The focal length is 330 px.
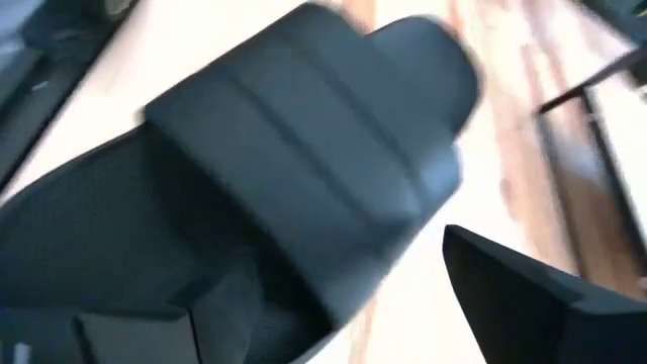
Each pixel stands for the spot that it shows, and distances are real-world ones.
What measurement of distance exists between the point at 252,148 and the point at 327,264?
38 mm

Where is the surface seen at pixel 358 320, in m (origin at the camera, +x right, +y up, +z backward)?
(0.013, -0.062, -0.146)

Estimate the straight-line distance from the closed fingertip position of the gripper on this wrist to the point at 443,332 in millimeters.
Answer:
91

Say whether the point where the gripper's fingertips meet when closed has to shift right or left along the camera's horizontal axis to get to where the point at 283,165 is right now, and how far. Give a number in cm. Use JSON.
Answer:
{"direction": "left", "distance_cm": 2.3}

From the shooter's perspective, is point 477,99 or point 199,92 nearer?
point 199,92

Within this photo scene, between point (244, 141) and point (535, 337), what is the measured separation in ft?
0.266

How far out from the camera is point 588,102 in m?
0.264

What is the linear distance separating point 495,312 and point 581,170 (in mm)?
300

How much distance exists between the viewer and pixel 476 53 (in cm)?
30.5

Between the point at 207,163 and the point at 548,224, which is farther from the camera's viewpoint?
the point at 548,224

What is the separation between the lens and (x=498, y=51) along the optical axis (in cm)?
32.8

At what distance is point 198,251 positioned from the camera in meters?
0.112

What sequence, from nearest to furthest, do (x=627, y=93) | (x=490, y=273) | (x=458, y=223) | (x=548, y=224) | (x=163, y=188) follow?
1. (x=490, y=273)
2. (x=163, y=188)
3. (x=458, y=223)
4. (x=548, y=224)
5. (x=627, y=93)

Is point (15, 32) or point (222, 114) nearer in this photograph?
point (222, 114)

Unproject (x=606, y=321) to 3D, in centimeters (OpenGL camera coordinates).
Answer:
(4.3, -2.2, -5.1)

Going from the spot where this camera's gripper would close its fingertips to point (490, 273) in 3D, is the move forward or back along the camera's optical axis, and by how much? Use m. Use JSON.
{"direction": "back", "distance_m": 0.030}

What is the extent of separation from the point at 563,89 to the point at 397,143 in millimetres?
366

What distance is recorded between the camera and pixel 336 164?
0.314 ft

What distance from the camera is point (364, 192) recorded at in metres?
0.097

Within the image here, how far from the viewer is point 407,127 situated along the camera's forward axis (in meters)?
0.108

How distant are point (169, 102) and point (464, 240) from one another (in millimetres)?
90

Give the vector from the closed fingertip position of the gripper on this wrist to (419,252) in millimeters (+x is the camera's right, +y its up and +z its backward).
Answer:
(37, -19, -67)

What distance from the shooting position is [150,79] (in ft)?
0.479

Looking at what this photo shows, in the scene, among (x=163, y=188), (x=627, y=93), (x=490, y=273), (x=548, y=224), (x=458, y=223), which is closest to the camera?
(x=490, y=273)

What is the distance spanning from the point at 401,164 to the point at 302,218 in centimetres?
3.7

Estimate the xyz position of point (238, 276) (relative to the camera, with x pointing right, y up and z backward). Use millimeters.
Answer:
(-22, -22, -77)

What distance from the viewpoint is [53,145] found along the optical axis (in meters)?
0.118
